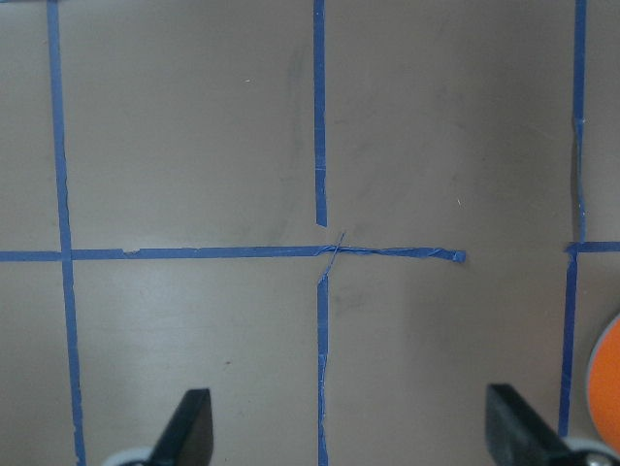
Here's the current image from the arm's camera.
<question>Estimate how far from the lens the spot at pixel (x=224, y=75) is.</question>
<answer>0.412 m</answer>
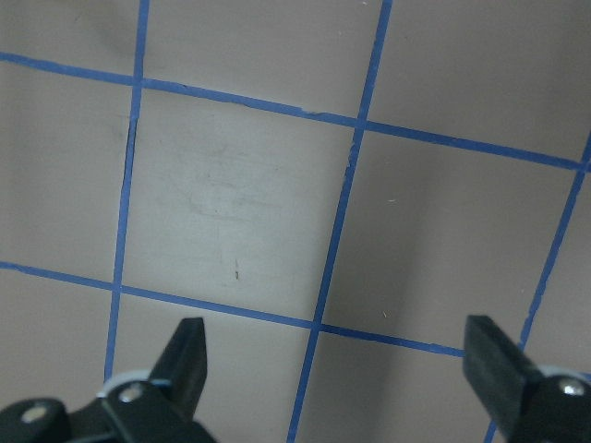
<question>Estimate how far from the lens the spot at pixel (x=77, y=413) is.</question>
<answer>0.101 m</answer>
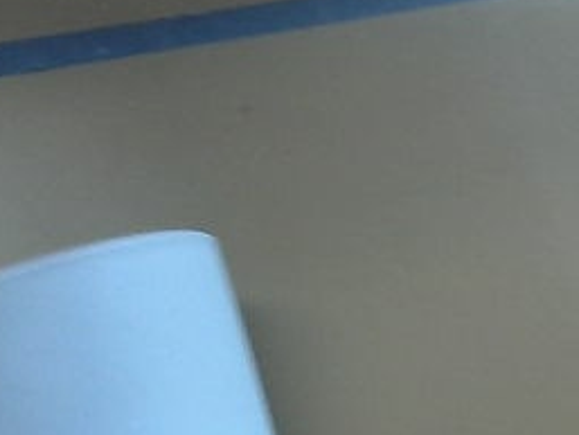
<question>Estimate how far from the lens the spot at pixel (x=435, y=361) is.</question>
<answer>0.291 m</answer>
